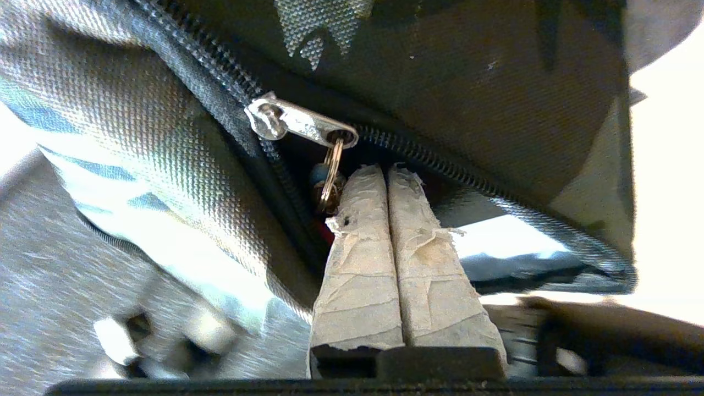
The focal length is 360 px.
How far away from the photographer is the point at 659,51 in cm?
20.3

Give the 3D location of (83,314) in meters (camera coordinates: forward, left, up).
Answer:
(0.549, 0.426, -0.179)

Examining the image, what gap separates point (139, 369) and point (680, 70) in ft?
1.66

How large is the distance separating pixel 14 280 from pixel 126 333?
0.963ft

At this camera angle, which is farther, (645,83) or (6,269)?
(6,269)

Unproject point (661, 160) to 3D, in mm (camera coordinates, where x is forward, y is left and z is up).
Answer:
(260, -227, 30)

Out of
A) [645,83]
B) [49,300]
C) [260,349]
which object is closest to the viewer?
[645,83]

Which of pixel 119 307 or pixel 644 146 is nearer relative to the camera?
pixel 644 146

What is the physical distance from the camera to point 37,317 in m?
0.52

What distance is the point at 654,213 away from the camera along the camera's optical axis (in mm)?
305

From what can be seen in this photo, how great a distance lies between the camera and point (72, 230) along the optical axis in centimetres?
55.8

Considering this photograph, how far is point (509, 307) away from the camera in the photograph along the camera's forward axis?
1.812 feet

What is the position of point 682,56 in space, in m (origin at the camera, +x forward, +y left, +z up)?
(0.201, -0.187, 0.082)

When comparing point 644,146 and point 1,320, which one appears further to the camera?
point 1,320

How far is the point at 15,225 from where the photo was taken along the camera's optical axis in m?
0.52

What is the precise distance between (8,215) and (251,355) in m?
0.46

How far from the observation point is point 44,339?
0.52 metres

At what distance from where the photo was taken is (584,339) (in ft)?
1.65

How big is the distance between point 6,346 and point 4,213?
0.624 feet

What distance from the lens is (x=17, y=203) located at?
0.53 meters

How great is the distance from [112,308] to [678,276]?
2.517ft

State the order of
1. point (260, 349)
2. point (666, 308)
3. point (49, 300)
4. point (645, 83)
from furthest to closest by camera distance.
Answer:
1. point (260, 349)
2. point (49, 300)
3. point (666, 308)
4. point (645, 83)

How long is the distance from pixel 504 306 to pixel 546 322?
0.208 feet
